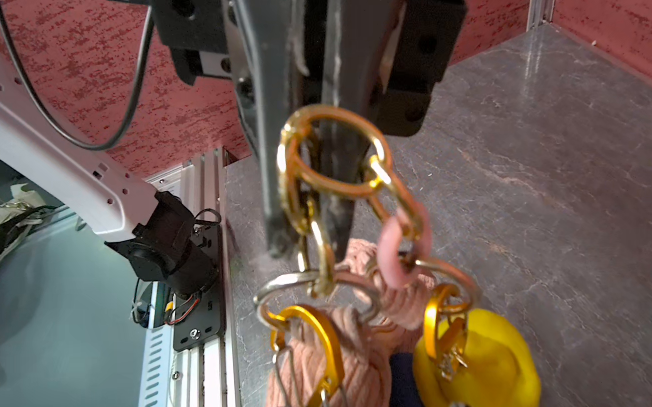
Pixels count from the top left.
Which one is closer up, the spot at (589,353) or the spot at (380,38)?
the spot at (380,38)
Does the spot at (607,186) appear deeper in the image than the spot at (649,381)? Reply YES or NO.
YES.
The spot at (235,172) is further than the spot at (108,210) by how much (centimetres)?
Approximately 30.1 centimeters.
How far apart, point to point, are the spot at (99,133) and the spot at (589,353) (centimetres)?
~81.8 centimeters
